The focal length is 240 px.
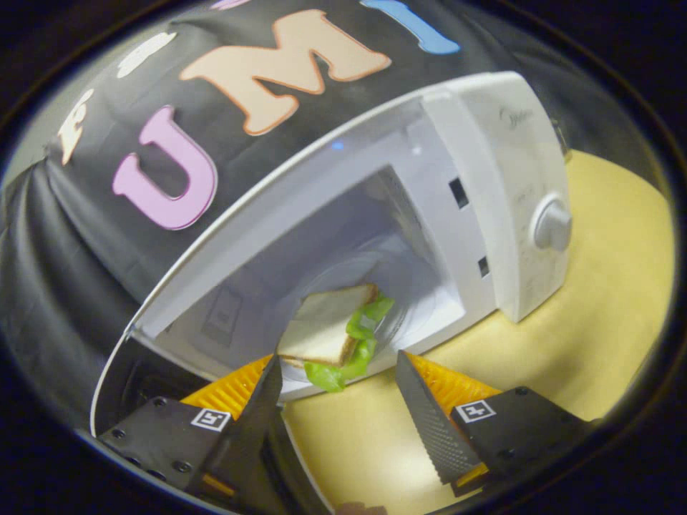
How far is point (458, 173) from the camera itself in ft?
0.40

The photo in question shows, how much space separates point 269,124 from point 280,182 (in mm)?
393

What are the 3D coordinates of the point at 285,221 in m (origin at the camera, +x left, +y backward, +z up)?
(0.033, -0.125, 0.023)

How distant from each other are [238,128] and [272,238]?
0.42 meters

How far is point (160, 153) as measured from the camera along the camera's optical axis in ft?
1.18

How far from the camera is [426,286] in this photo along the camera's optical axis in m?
0.27

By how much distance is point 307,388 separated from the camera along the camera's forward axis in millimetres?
248

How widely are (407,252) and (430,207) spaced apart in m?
0.21

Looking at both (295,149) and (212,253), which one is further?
(295,149)

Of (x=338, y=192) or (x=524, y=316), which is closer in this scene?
(x=338, y=192)

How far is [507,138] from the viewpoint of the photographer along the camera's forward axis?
3.68 inches

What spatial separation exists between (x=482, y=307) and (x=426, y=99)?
22.0cm

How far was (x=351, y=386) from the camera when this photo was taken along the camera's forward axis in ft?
0.86

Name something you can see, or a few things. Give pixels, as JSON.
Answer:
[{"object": "glass turntable", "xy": [407, 300]}]

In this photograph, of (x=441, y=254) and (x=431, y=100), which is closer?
(x=431, y=100)

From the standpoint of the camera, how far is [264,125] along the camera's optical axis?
1.245 feet

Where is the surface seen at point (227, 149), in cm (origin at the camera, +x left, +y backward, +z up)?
(24.5, -39.5, 26.5)

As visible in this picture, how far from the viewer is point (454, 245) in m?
0.16
